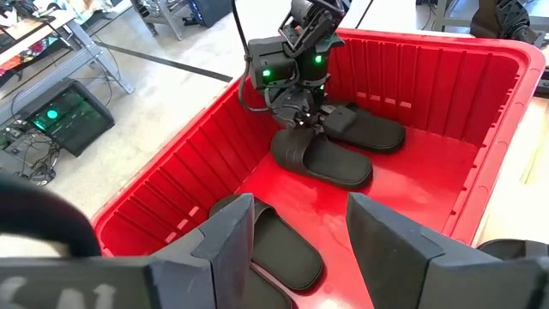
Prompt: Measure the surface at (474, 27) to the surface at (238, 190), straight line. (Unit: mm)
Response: 568 mm

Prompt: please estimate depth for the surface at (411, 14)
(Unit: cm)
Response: 211.9 cm

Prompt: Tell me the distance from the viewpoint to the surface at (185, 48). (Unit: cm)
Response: 313.5 cm

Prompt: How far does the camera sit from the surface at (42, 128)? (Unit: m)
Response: 2.257 m

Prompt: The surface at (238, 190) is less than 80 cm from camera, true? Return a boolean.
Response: true

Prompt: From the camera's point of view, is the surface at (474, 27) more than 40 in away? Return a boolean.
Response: false

